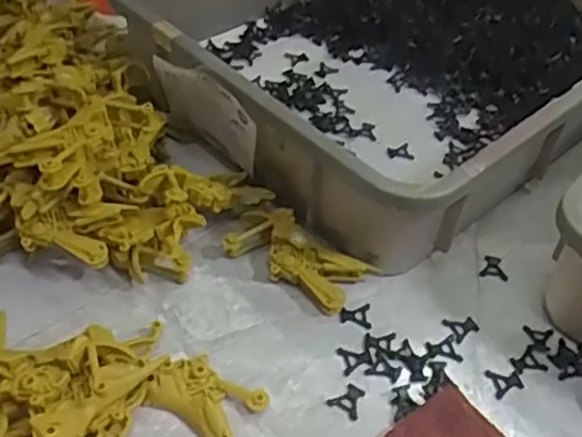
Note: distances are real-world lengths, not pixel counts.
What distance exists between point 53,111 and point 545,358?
396 mm

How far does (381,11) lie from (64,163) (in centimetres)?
40.7

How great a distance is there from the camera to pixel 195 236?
526mm

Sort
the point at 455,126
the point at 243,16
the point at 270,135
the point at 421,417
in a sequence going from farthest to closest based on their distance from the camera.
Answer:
1. the point at 243,16
2. the point at 455,126
3. the point at 270,135
4. the point at 421,417

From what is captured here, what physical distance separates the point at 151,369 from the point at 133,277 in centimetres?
9.9

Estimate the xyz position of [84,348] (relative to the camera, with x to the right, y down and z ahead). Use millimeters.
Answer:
(-118, 74, 401)

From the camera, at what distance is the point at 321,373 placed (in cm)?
44.9

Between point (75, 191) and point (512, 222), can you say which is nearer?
point (75, 191)

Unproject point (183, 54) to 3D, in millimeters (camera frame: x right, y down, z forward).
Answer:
(-86, -130, 558)

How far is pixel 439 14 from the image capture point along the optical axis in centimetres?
75.3

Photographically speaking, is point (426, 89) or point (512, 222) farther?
point (426, 89)

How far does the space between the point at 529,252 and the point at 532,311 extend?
0.065 m

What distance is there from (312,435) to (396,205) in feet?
0.488

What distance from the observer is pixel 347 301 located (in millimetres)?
486

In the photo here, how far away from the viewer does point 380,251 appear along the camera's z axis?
0.487 meters

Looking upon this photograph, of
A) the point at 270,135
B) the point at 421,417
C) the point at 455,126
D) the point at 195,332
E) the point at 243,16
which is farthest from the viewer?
the point at 243,16

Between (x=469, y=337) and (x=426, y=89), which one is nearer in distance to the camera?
(x=469, y=337)

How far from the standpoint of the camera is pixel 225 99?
0.530 m

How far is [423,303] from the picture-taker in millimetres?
497

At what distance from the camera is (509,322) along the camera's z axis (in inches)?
19.06

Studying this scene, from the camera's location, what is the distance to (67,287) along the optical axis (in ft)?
1.609

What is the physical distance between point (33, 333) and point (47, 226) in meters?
0.072

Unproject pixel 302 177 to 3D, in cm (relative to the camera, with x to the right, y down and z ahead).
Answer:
(0.8, -3.0, 50.2)
